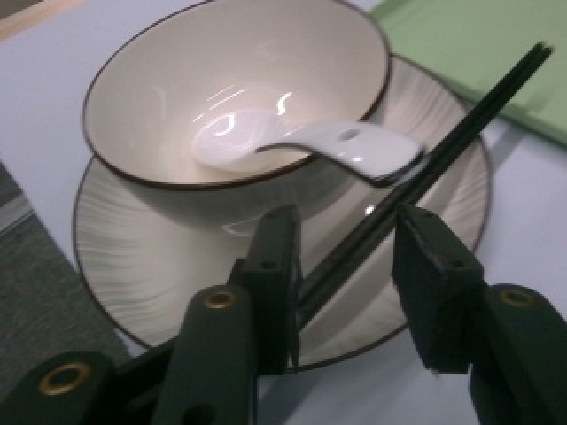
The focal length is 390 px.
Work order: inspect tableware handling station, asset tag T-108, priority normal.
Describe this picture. A robot gripper reaches over a table setting where a cream bowl with a white spoon in it sits on a plate, with dark chopsticks lying beside the bowl.
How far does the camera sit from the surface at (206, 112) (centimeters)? The distance between the lens and the surface at (206, 112) is 19.0 cm.
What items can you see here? There is a bowl, a spoon, a plate, a pair of chopsticks, a green tray-like surface, a white tabletop and the gripper's two jaws.
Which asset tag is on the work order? The asset tag on the work order is T-108.
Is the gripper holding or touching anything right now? The gripper's jaws are open around a pair of dark chopsticks, but it doesn't clearly have a grip on them.
